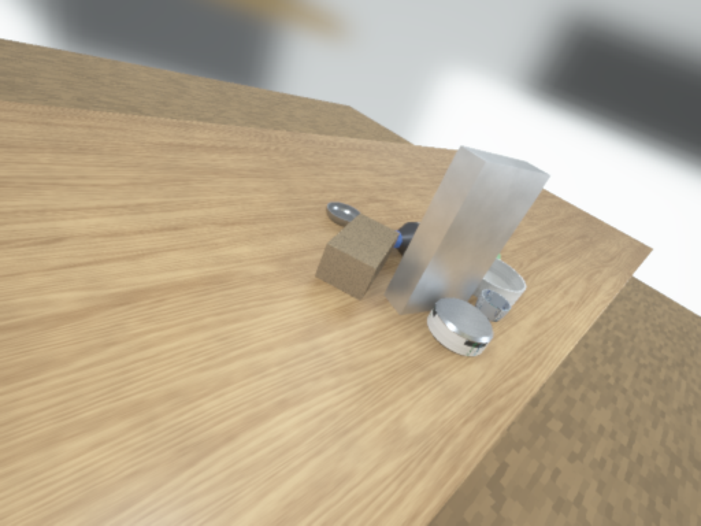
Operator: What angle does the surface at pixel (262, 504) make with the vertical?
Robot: About 90°
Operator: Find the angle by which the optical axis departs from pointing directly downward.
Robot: About 60°
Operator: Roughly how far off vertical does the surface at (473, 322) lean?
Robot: About 90°
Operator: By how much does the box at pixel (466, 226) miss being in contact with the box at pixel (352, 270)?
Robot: About 0.023m
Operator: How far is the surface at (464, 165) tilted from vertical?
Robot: About 0°
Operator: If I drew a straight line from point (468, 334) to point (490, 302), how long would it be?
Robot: About 0.171m
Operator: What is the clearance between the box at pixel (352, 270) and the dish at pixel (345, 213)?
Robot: About 0.041m
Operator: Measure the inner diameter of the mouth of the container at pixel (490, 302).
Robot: About 0.046m
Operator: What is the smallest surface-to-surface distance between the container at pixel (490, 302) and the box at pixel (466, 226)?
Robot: About 0.018m
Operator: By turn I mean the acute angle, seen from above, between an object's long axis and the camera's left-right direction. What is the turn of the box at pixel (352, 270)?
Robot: About 69°
